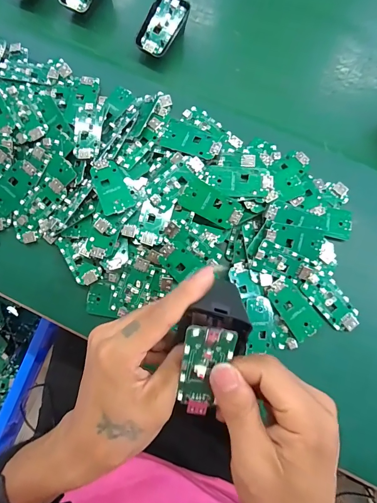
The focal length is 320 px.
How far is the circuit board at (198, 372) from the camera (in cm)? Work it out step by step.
Edge pixels: (212, 327), (200, 415)
Physical size ≈ 5.8 cm
Size in the image = √((212 − 200)² + (415 − 327)²) = 89 px
Distance = focal length × physical size ÷ size in the image = 320 × 5.8 ÷ 89 = 20.9 cm
